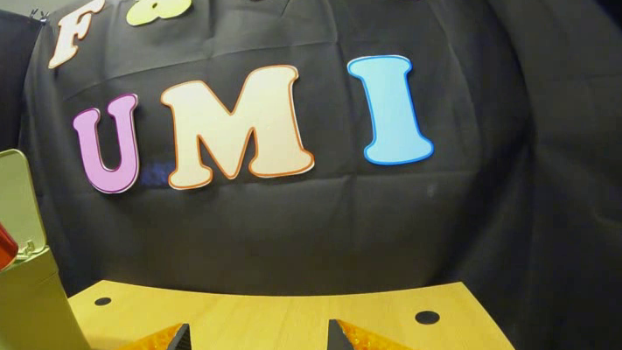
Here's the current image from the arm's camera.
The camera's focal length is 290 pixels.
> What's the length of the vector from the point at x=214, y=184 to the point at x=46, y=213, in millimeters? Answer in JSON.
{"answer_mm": 745}
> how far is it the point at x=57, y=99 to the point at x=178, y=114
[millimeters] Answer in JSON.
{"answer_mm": 570}
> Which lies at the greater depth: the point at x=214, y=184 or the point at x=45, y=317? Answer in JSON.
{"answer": "point at x=214, y=184"}
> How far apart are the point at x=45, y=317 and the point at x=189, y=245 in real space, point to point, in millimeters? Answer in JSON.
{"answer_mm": 480}
